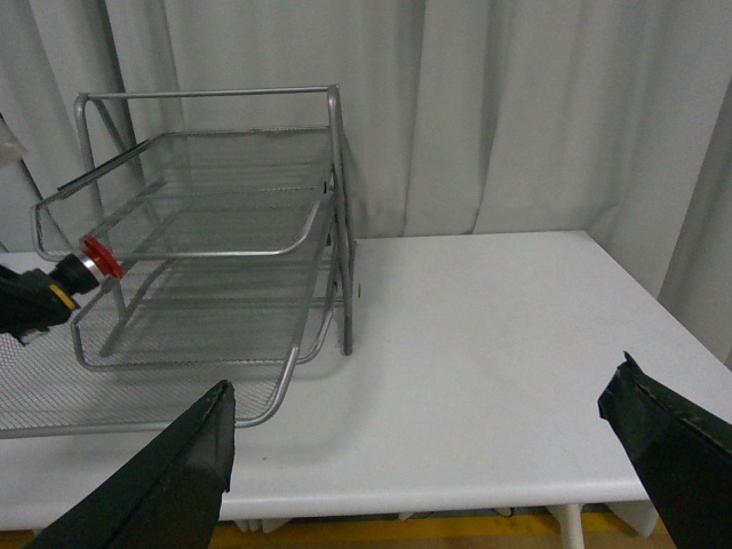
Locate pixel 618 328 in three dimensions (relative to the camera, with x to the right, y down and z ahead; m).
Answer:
(0.311, 0.060, 0.560)

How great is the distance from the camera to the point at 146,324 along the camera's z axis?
580 millimetres

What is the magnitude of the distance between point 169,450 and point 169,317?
1.840ft

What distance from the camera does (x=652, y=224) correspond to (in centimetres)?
69.0

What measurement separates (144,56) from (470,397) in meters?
0.59

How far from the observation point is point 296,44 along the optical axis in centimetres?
60.3

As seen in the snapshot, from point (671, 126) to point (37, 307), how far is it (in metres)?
0.76

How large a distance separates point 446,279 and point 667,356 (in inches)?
11.27

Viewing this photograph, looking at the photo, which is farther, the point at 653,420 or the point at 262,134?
the point at 262,134

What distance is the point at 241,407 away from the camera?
32.4 centimetres

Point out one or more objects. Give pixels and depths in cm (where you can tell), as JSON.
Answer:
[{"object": "rack", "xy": [230, 253]}, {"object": "button", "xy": [98, 259], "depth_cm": 34.3}]

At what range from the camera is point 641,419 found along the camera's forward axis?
8.9 centimetres

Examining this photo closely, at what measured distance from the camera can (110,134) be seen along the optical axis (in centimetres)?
57.4

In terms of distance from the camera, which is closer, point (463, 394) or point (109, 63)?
point (463, 394)

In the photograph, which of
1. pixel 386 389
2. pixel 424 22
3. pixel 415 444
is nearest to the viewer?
pixel 415 444

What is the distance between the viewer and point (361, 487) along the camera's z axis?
1.245ft

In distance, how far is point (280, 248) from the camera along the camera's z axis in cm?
38.6

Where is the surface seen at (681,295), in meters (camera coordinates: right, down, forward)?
(0.530, 0.026, 0.759)
